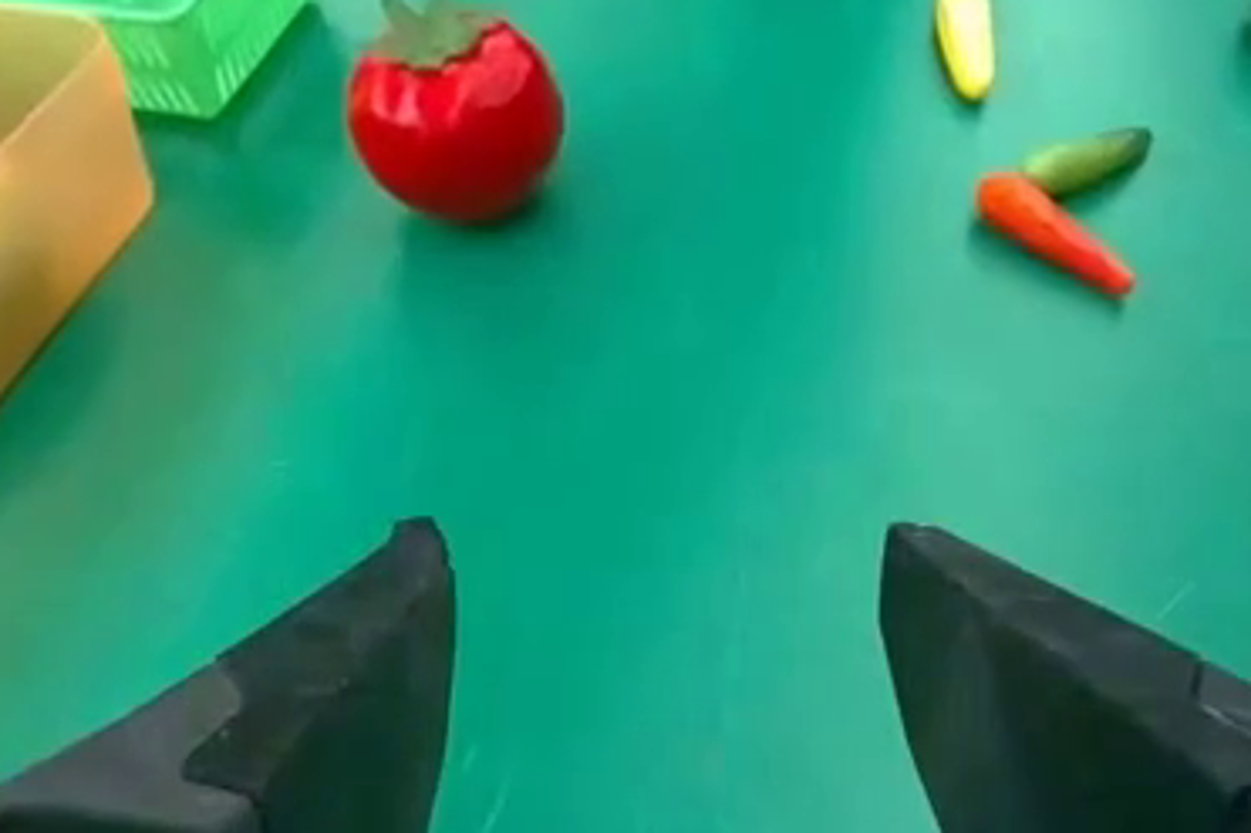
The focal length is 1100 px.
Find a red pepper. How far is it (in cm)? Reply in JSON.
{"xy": [1016, 204], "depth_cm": 33.9}
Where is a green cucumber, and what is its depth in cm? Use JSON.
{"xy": [1077, 163], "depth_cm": 34.8}
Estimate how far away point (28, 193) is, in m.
0.335
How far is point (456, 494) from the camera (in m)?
0.310
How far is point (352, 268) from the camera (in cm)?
36.9
